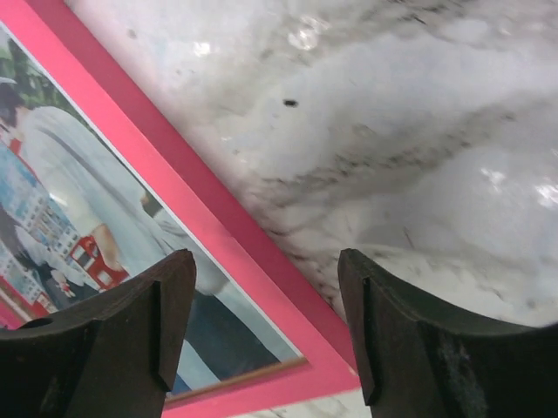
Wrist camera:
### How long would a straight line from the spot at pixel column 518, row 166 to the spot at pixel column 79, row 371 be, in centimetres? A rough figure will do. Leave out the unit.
14

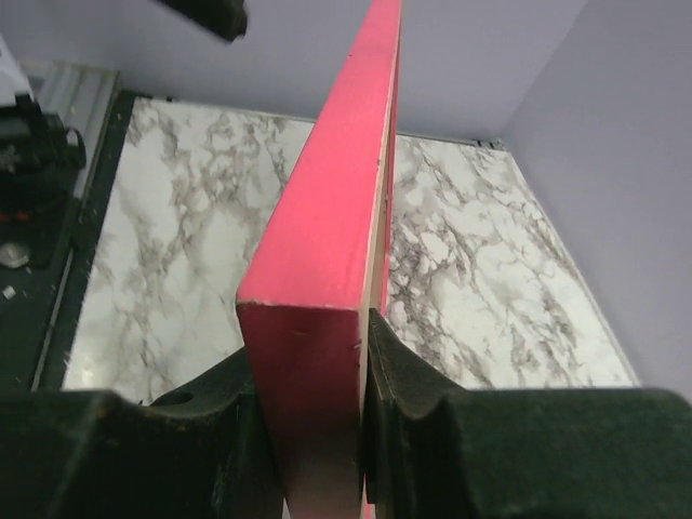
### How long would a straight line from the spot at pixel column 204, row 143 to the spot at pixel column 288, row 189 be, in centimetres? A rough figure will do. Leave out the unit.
62

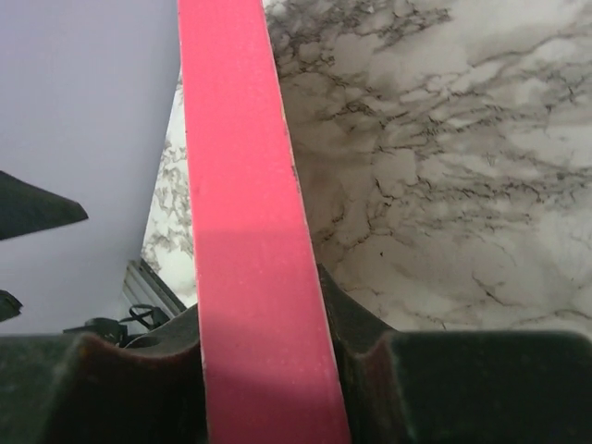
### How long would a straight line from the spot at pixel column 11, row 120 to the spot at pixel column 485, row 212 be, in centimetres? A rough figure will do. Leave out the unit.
71

